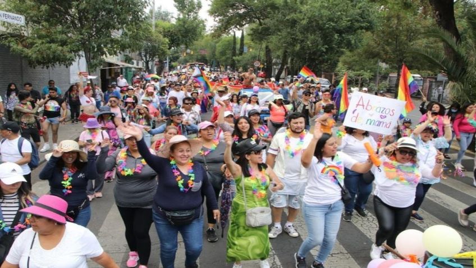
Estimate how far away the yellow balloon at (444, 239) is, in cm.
236.5
